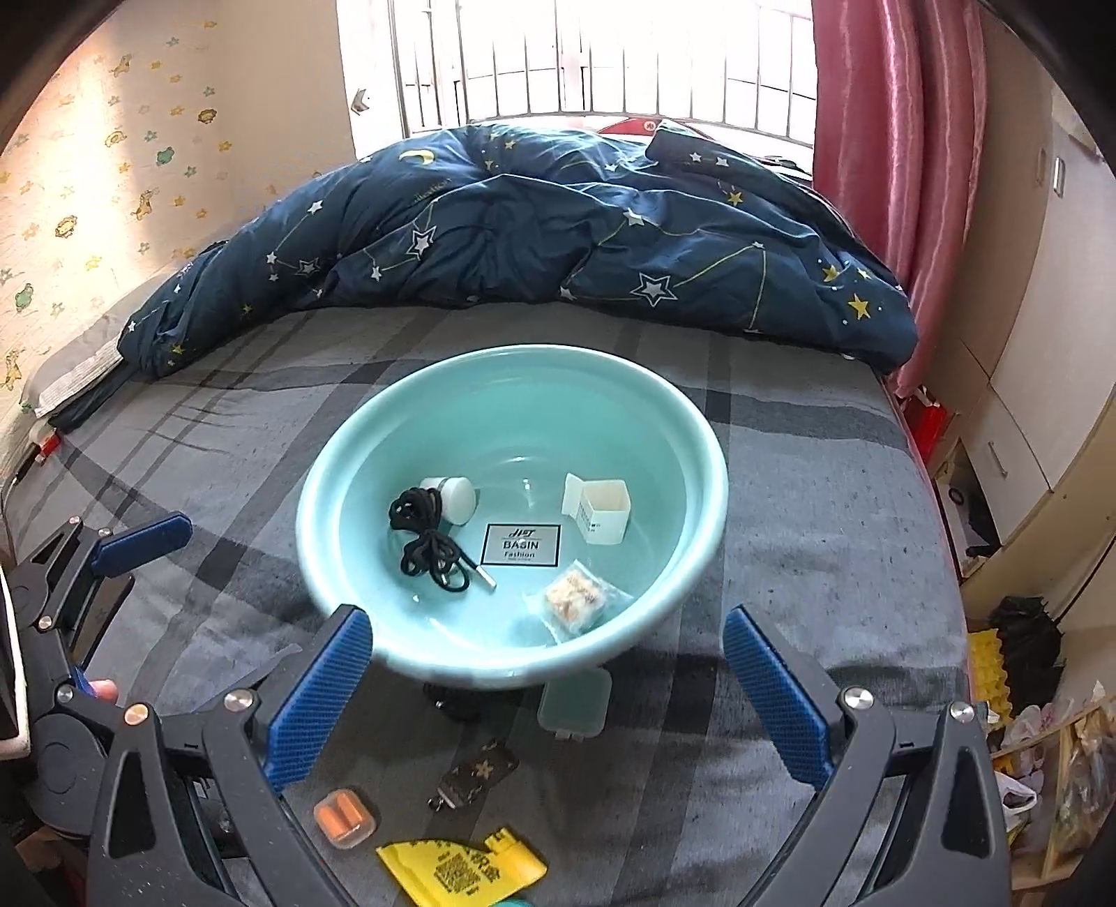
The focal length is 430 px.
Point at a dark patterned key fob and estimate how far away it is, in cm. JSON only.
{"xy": [478, 768], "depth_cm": 20.5}
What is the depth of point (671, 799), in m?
0.191
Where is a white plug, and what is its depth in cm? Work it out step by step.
Location: (454, 496)
Edge pixels: (440, 478), (470, 518)
Size in the image = √((470 − 440)² + (518 − 478)²) = 50 px
Real size ≈ 4.0 cm
Depth = focal length × real size ÷ size in the image = 430 × 4.0 ÷ 50 = 34.4 cm
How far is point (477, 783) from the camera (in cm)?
19.8
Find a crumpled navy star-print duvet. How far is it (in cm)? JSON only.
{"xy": [559, 231], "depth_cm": 49.3}
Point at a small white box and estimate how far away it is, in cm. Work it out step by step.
Location: (604, 513)
Edge pixels: (591, 544), (599, 479)
Size in the image = √((599 − 591)² + (544 − 479)²) = 65 px
Real size ≈ 4.9 cm
Depth = focal length × real size ÷ size in the image = 430 × 4.9 ÷ 65 = 32.4 cm
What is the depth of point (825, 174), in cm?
66.0
